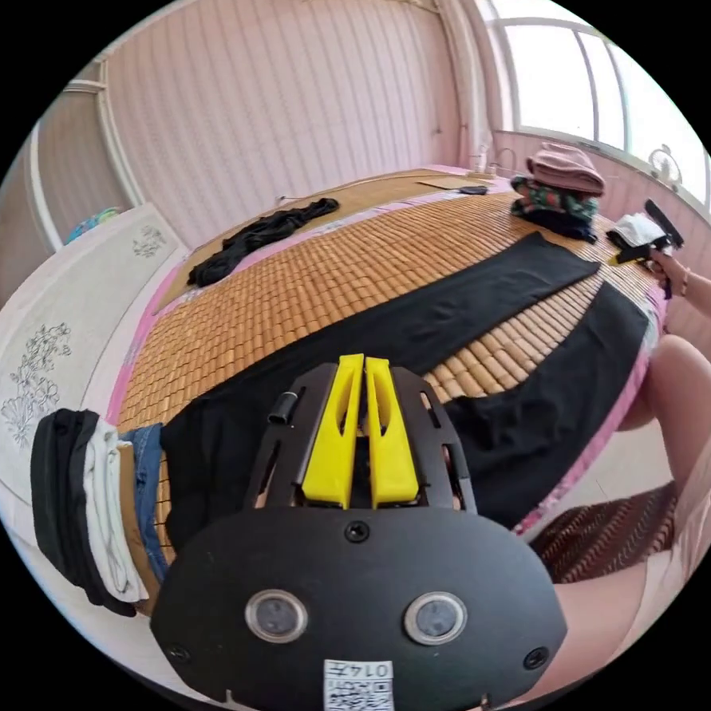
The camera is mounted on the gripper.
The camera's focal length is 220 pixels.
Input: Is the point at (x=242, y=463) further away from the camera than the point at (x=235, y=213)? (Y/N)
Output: N
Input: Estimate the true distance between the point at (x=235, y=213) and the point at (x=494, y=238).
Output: 193.4 cm
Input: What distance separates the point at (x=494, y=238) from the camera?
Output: 58.8 cm
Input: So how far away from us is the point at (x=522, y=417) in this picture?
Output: 26.2 cm
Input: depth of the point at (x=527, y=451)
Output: 23.3 cm
